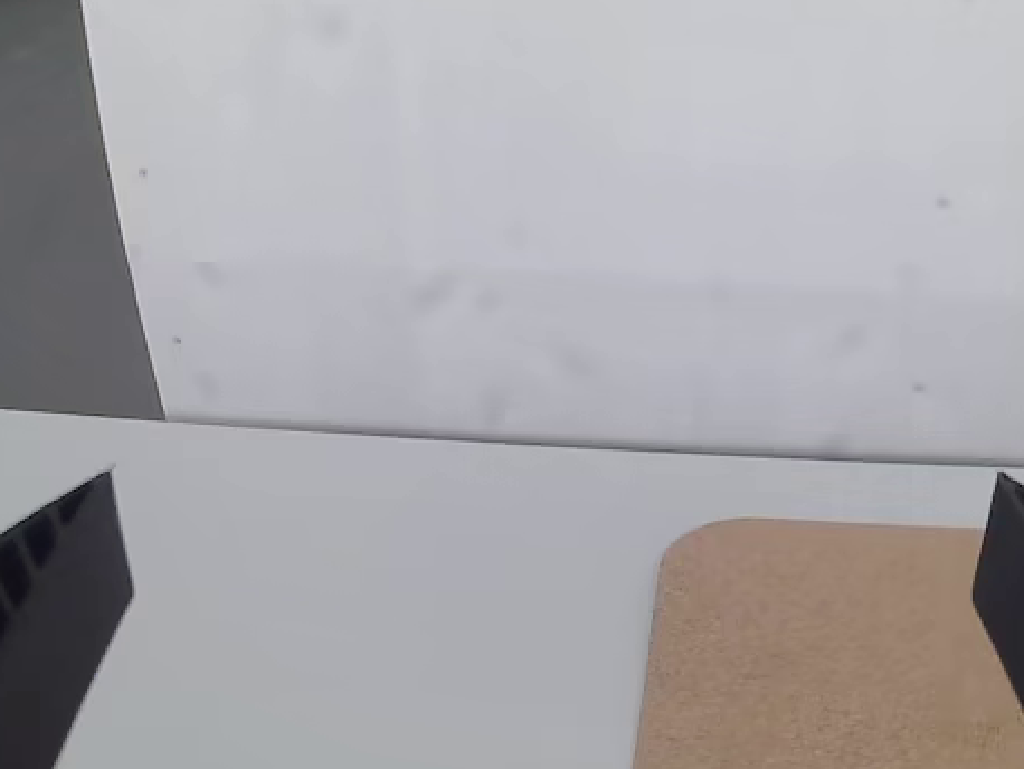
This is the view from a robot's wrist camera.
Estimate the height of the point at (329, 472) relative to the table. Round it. Relative to the table, the height of the point at (329, 472) is 0 cm.
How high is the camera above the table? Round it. The lens's height over the table is 36 cm.
